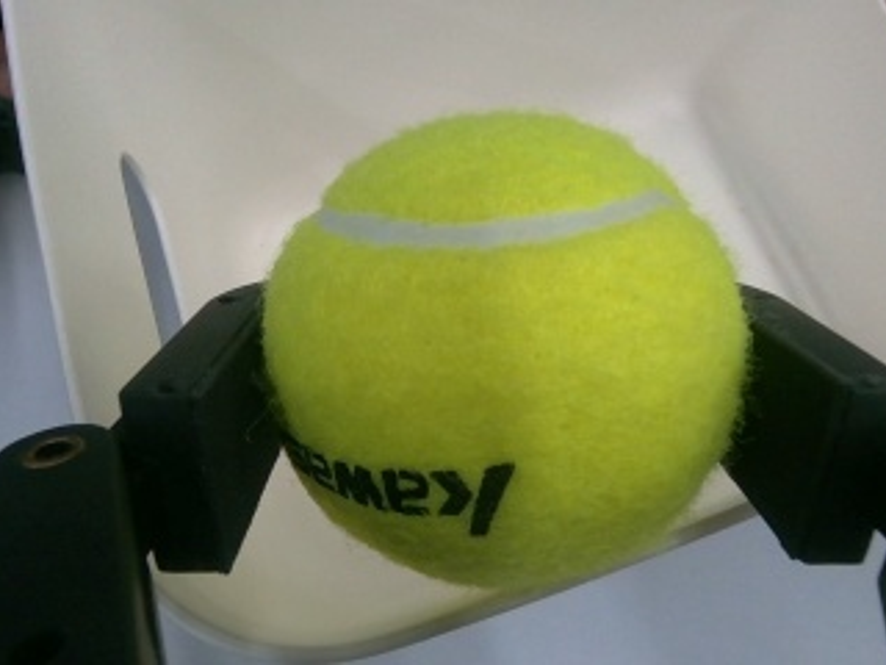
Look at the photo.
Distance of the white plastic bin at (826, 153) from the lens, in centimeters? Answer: 23.8 cm
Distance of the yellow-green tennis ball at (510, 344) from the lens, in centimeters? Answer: 6.5 cm
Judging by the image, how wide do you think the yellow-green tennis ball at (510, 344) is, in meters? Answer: 0.060 m
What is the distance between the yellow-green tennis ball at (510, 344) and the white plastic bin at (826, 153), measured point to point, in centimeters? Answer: 23.7 cm
